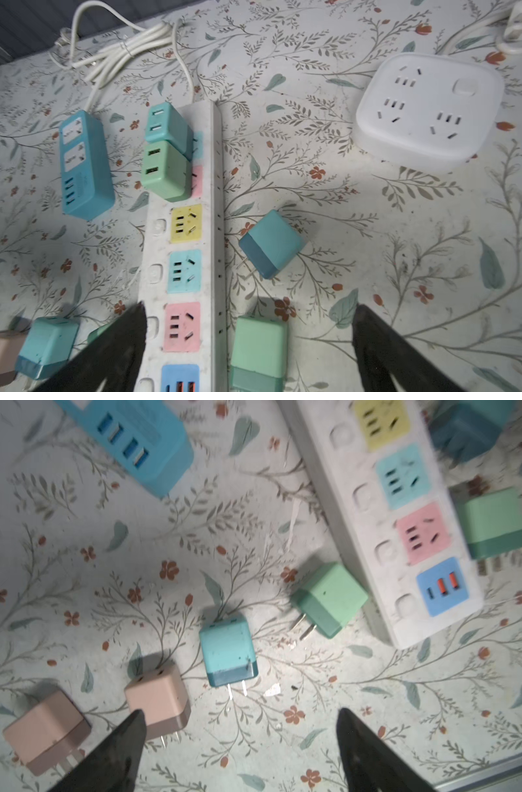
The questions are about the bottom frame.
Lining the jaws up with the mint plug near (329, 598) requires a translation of 7.0 cm to the right and 1.0 cm up.
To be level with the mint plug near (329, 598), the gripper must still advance 8.9 cm.
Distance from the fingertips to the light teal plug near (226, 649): 8.0 cm.
